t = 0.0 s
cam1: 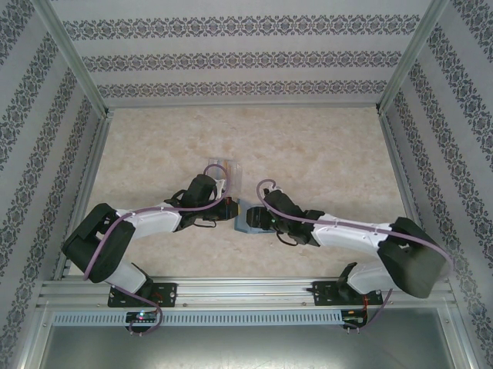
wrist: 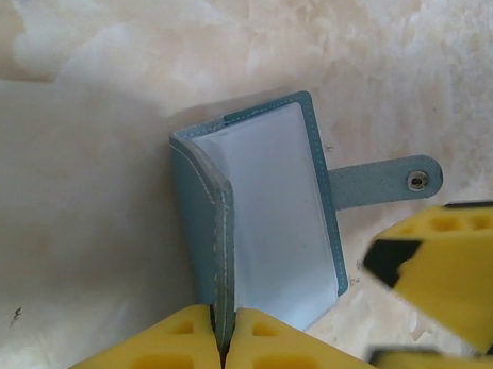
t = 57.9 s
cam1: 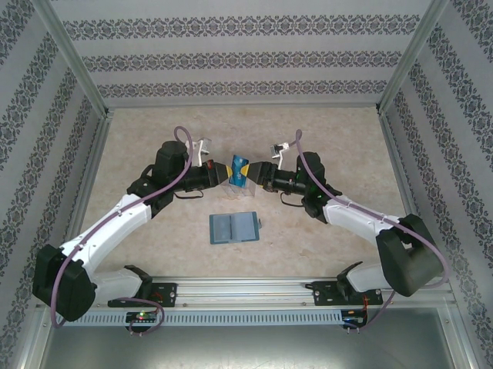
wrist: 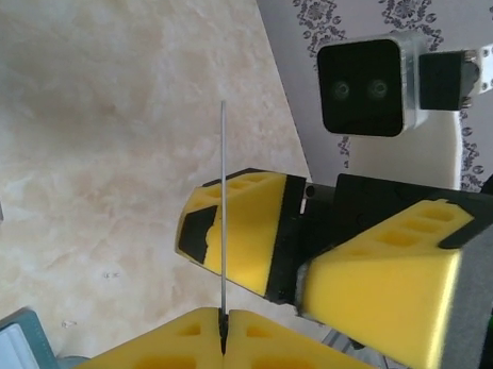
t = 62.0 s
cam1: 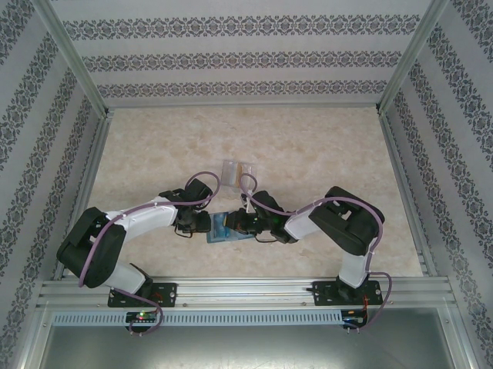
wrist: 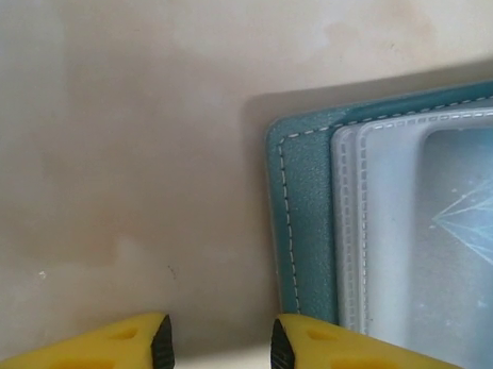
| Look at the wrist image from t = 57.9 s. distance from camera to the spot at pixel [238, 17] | 63.9 centimetres |
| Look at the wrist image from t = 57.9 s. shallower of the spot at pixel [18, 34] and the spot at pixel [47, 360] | the spot at pixel [47, 360] |
